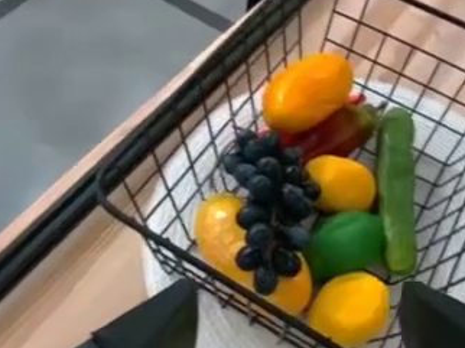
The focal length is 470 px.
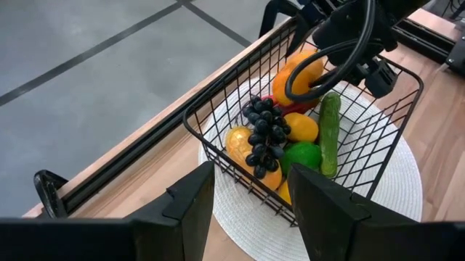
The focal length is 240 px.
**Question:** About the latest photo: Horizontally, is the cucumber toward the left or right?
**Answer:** Right

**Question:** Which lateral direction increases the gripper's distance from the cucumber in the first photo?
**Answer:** Left

